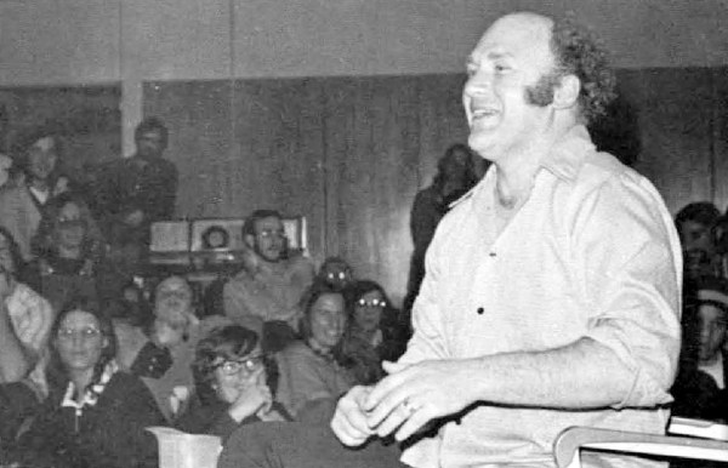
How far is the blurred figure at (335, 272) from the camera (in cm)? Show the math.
Edge pixels: (316, 275), (353, 275)
Physical size ≈ 17.3 cm
Apparent size = 353 - 316 = 37 px
Focal length ≈ 1220 px
Distance from the camera = focal length * physical size / apparent size = 1220 * 17.3 / 37 = 570.4 cm
